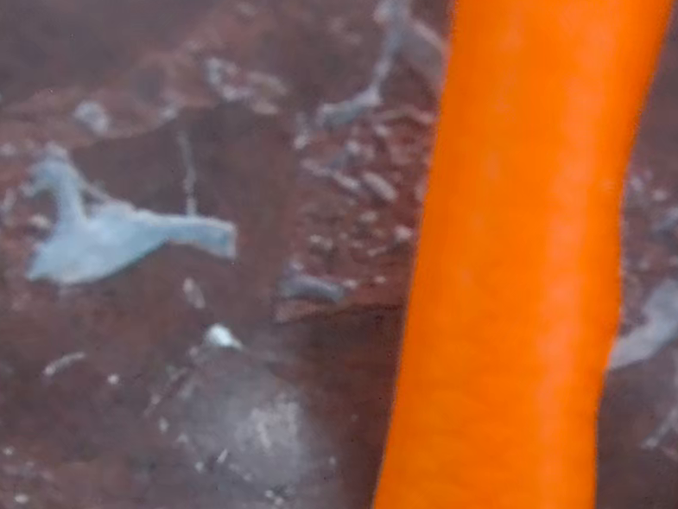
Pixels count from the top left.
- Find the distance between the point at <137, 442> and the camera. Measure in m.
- ~0.09 m
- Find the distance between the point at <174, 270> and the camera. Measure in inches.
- ~3 in
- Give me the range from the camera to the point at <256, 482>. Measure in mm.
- ~84 mm
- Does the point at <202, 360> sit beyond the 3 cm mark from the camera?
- yes
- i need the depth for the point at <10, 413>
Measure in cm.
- ~9 cm
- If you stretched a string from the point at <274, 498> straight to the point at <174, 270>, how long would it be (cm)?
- ~3 cm
